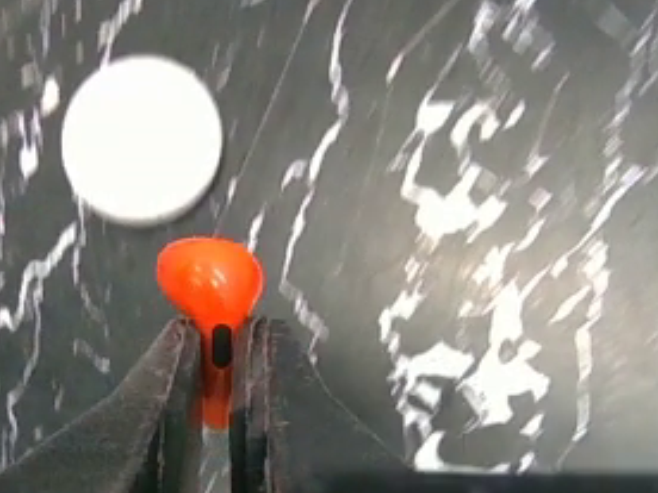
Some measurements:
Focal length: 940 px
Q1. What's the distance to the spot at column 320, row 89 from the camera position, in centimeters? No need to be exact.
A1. Approx. 29 cm

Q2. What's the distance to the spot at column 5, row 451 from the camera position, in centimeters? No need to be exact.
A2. Approx. 29 cm

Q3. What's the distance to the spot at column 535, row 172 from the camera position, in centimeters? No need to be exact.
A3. Approx. 29 cm

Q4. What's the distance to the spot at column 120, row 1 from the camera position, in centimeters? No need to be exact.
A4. Approx. 30 cm

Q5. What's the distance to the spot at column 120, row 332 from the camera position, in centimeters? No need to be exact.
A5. Approx. 29 cm

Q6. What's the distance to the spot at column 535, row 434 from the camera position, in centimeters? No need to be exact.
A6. Approx. 28 cm

